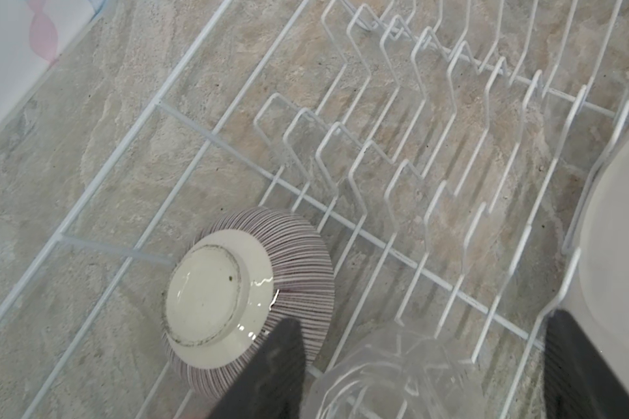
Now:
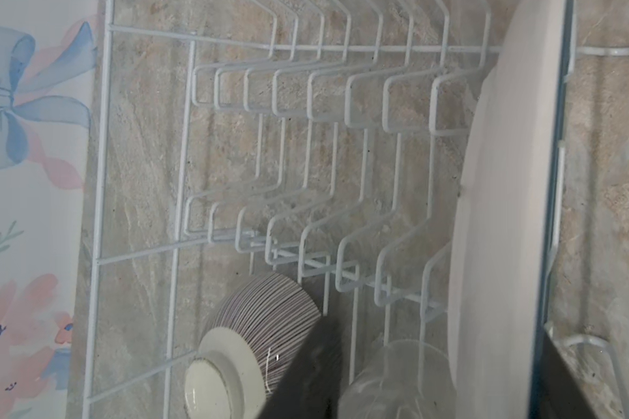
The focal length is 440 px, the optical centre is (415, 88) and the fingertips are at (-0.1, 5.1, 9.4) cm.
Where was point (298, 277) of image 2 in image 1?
[318, 226]
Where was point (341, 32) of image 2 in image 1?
[440, 42]
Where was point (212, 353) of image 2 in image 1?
[227, 248]
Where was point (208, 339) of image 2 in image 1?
[218, 238]
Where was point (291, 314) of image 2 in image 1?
[308, 252]
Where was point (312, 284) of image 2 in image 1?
[328, 239]
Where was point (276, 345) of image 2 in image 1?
[292, 270]
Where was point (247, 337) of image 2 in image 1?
[267, 250]
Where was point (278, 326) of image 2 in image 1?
[296, 256]
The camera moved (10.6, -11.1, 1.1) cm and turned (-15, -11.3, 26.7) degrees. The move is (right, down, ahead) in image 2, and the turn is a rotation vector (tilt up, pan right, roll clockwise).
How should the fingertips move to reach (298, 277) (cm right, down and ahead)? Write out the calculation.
Same point in image 1: (318, 226)
Lens distortion: small
Without the rotation = (318, 226) rotated by (15, 11.3, -26.7) degrees = (448, 117)
Shift in y = 117 − 277 = -160 px
Pixels from centre = 117 − 88 = 29 px
Depth = (focal length × move down − pixels from centre × move ahead) ÷ shift = (440 × (-11.1) − 29 × 1.1) ÷ (-160) = (-4884 − 31.9) ÷ (-160) = -4915.9 ÷ (-160) = 30.7 cm
Right of the camera ≈ -8.2 cm
Down from the camera ≈ 12.4 cm
From the fingertips = (right, down, depth) − fingertips = (-8.2, 12.4, 30.7) − (-0.1, 5.1, 9.4) = (-8.1, 7.3, 21.3) cm
Between the fingers? no
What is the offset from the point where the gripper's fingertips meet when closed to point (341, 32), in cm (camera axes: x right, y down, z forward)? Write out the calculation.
Same point in image 1: (440, 42)
Lens distortion: small
Without the rotation = (440, 42) rotated by (15, 11.3, -26.7) degrees = (477, -108)
Shift in y = -108 − 32 = -140 px
Pixels from centre = -108 − 88 = -196 px
Depth = (focal length × move down − pixels from centre × move ahead) ÷ shift = (440 × (-11.1) − (-196) × 1.1) ÷ (-140) = (-4884 − (-215.6)) ÷ (-140) = -4668.4 ÷ (-140) = 33.3 cm
Right of the camera ≈ -5.6 cm
Down from the camera ≈ -4.0 cm
From the fingertips = (right, down, depth) − fingertips = (-5.6, -4.0, 33.3) − (-0.1, 5.1, 9.4) = (-5.5, -9.1, 23.9) cm
Between the fingers? no
